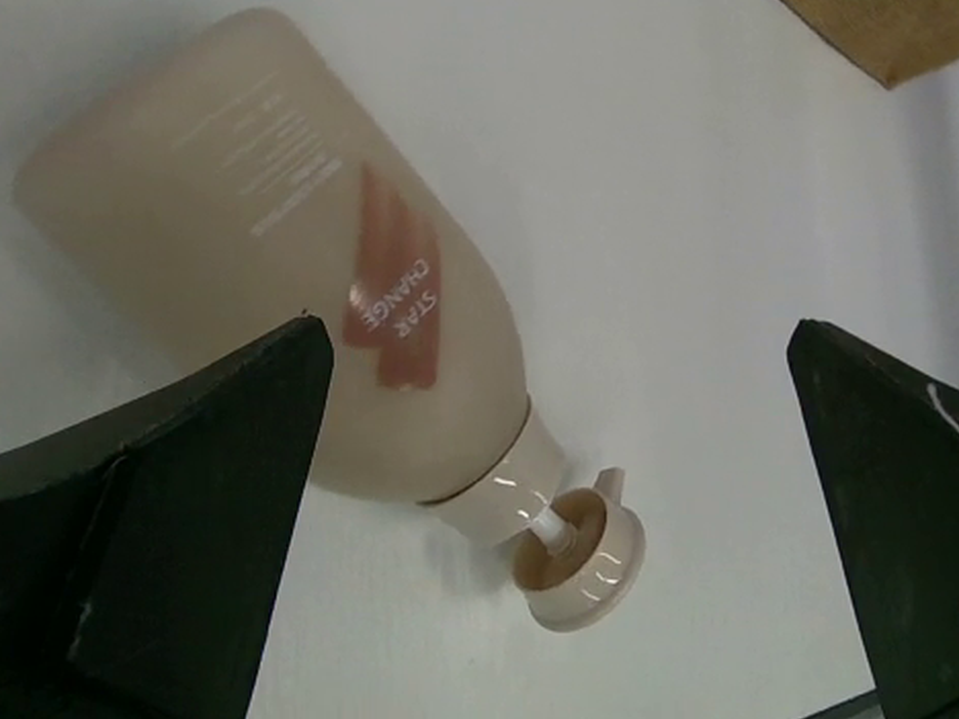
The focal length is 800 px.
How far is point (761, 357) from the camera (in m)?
0.392
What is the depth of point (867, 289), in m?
0.462
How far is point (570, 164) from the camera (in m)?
0.335
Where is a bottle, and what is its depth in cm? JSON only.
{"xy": [285, 277], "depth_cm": 19.4}
